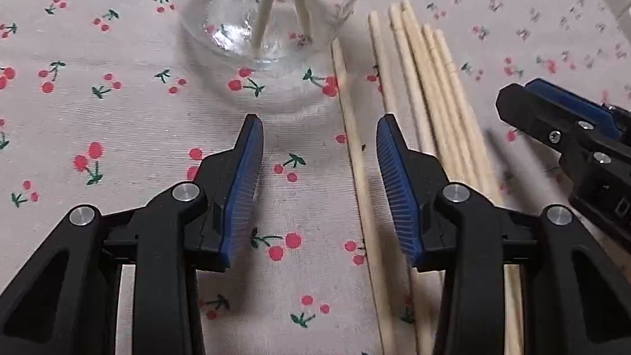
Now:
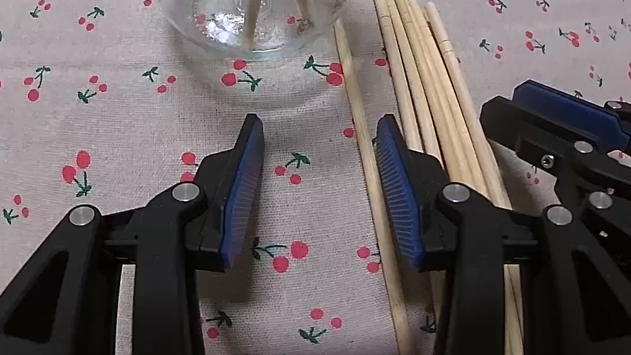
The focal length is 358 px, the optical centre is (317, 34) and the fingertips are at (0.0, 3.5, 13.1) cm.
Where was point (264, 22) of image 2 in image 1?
[269, 36]
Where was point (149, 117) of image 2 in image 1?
[161, 114]
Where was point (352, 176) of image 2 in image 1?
[342, 177]
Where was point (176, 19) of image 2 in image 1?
[190, 27]
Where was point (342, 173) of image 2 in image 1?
[333, 174]
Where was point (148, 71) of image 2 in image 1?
[160, 72]
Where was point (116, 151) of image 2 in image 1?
[127, 143]
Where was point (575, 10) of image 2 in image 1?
[553, 40]
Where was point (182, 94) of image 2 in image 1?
[192, 96]
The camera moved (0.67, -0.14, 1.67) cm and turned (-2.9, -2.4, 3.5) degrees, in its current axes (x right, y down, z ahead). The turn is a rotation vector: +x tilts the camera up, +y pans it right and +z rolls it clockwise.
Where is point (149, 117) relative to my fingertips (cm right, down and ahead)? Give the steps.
Match in image 1: (161, 114)
Lens distortion: large, but it has little effect on this depth
Corrected for the turn = (161, 114) rotated by (2.9, 2.4, -3.5) degrees = (184, 103)
Disparity in x = 184 - 149 = 35 px
Pixels from centre = 184 - 317 = -133 px
Depth = (focal length * move right - pixels from centre * move ahead) / disparity = (358 * 0.67 - (-133) * 1.67) / 35 = (239.86 - (-222.11)) / 35 = 461.97 / 35 = 13.2 cm
Right of the camera ≈ -6.8 cm
Down from the camera ≈ 3.4 cm
From the fingertips = (right, down, depth) - fingertips = (-6.8, 3.4, 13.2) - (0.0, 3.5, 13.1) = (-6.8, -0.1, 0.1) cm
Would closing now pinch that exact spot? no
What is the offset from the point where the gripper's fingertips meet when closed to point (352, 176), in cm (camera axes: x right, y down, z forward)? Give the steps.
Match in image 1: (342, 177)
Lens distortion: small
Corrected for the turn = (342, 177) rotated by (2.9, 2.4, -3.5) degrees = (365, 155)
Disparity in y = 155 - 176 = -21 px
Pixels from centre = 155 - 34 = 121 px
Depth = (focal length * move down - pixels from centre * move ahead) / disparity = (358 * (-0.14) - 121 * 1.67) / (-21) = (-50.12 - 202.07) / (-21) = -252.19 / (-21) = 12.0 cm
Right of the camera ≈ 1.3 cm
Down from the camera ≈ 5.1 cm
From the fingertips = (right, down, depth) - fingertips = (1.3, 5.1, 12.0) - (0.0, 3.5, 13.1) = (1.3, 1.6, -1.1) cm
Would closing now pinch that exact spot? maybe
